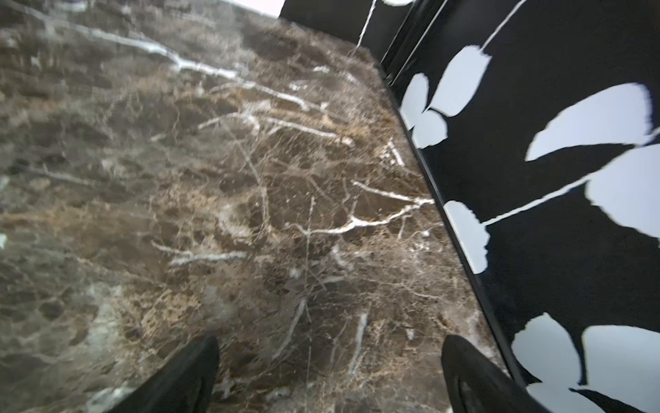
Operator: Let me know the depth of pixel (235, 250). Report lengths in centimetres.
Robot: 17.2 centimetres
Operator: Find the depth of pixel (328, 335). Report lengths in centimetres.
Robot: 16.9 centimetres
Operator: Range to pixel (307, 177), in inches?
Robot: 9.0 inches
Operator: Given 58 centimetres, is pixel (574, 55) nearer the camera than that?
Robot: yes
